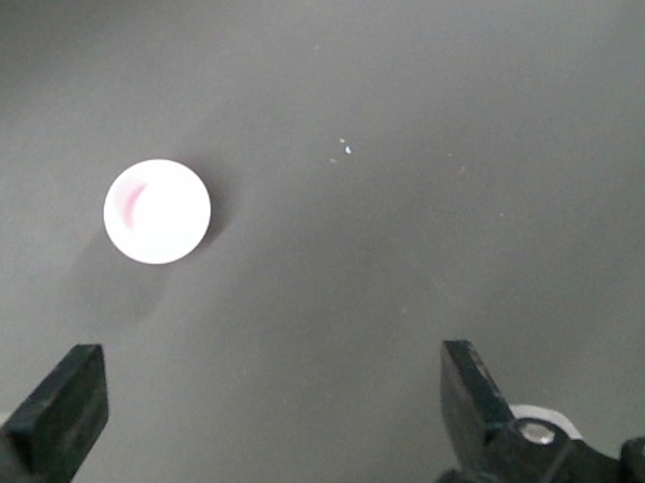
From where the picture was taken, the cup is about 497 mm away.
The breadth of the cup is about 78 mm.
